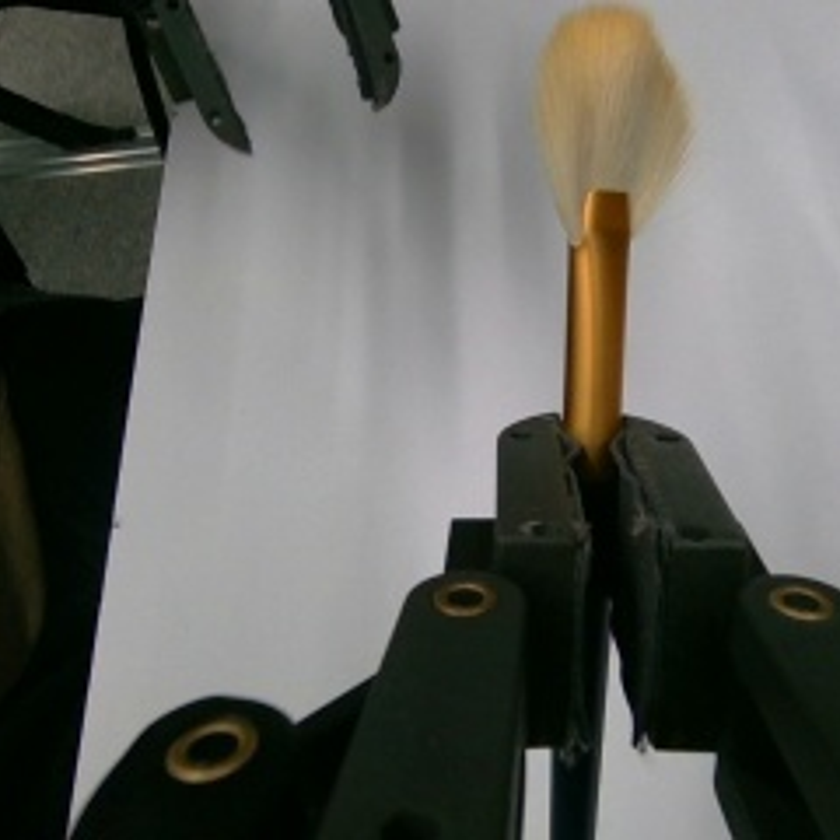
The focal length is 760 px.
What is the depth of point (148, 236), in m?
1.08
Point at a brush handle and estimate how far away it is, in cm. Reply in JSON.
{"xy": [600, 253], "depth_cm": 9.5}
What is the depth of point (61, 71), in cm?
120.4
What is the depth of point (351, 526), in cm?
25.8
